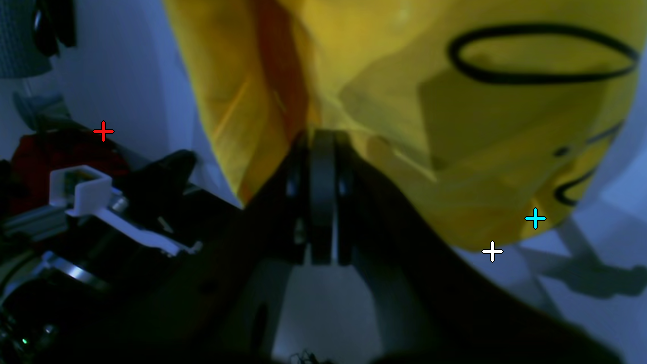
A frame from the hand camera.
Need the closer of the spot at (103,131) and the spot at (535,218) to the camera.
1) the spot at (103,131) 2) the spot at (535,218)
2

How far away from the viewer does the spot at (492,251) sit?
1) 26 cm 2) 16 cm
2

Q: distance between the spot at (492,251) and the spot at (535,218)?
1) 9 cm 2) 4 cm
2

